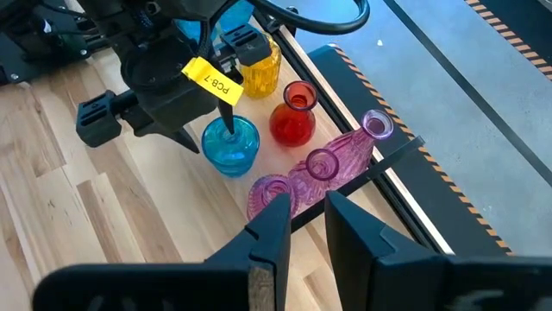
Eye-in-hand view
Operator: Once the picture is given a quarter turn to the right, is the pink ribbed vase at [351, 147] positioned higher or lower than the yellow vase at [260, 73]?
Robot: Lower.
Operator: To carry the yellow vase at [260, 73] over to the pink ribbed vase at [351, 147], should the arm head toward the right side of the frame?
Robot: Yes.
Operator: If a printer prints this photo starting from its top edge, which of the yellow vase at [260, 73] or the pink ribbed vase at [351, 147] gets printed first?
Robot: The yellow vase.
